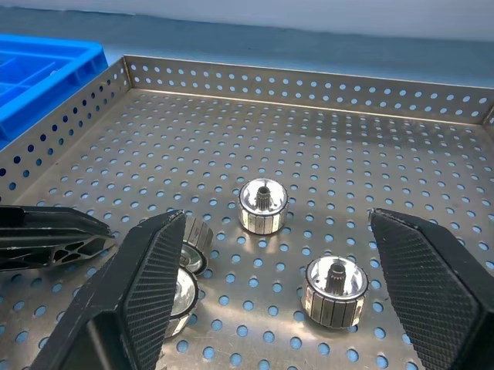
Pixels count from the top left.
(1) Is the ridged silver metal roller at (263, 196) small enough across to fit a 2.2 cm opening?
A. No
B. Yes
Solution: A.
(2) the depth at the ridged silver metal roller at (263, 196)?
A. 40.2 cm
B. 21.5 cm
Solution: B.
